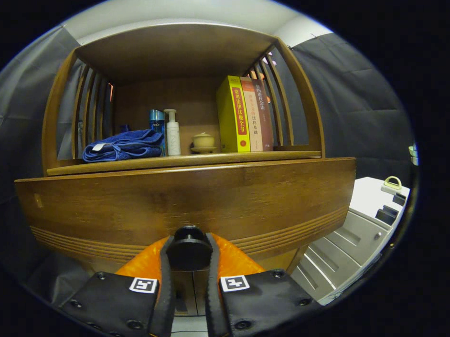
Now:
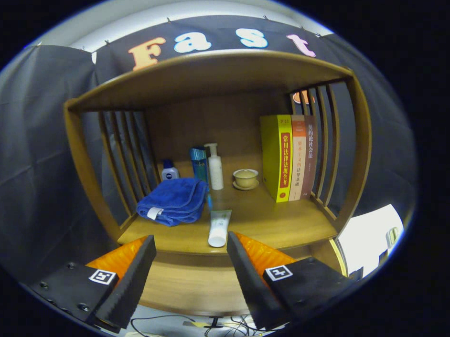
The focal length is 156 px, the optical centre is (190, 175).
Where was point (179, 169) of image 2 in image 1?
hidden
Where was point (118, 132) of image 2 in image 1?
[92, 86]
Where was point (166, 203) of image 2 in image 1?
[118, 138]
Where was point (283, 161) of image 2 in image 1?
[236, 109]
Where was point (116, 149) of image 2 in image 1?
[85, 98]
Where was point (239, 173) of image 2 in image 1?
[196, 135]
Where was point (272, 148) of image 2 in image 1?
[226, 109]
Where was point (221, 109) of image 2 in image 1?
[183, 86]
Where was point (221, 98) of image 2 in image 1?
[184, 78]
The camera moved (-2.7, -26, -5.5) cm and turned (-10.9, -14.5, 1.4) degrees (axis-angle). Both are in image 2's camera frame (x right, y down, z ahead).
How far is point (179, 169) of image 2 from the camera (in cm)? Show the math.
Match in image 1: hidden, so can't triangulate
Depth: about 65.2 cm
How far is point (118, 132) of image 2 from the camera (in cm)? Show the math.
Match in image 1: (92, 86)
Lens distortion: too large to triangulate
Depth: about 42.9 cm
